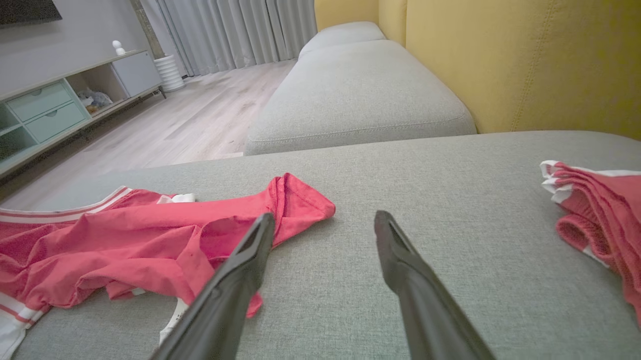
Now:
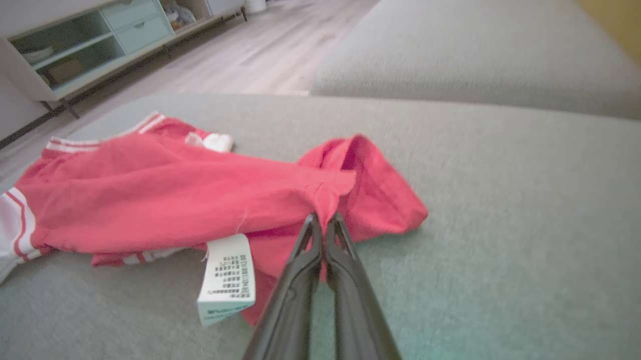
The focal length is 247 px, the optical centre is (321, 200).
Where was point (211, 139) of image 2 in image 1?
[177, 198]
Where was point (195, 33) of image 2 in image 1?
[112, 114]
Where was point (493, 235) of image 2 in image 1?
[375, 213]
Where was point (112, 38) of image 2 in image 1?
[21, 129]
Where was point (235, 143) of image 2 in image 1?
[196, 198]
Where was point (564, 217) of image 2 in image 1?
[410, 195]
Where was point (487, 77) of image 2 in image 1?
[369, 124]
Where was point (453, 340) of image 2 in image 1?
[361, 268]
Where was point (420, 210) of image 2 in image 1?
[330, 205]
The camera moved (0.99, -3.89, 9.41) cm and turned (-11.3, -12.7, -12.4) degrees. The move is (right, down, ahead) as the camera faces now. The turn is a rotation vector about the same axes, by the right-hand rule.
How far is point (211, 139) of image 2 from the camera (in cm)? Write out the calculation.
In image 1: (177, 198)
Lens distortion: small
Corrected for the turn = (177, 198) rotated by (11.3, 12.7, 12.4) degrees = (248, 128)
Shift in x = 248 - 211 = 37 px
Pixels from centre = 248 - 321 = -73 px
Depth = (focal length * move right - pixels from centre * move ahead) / shift = (247 * 0.99 - (-73) * 9.41) / 37 = (244.53 - (-686.93)) / 37 = 931.46 / 37 = 25.2 cm
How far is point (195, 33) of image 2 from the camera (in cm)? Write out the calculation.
In image 1: (112, 114)
Lens distortion: small
Corrected for the turn = (112, 114) rotated by (11.3, 12.7, 12.4) degrees = (203, 35)
Shift in x = 203 - 195 = 8 px, too small to triangulate
Depth ~ 252.0 cm
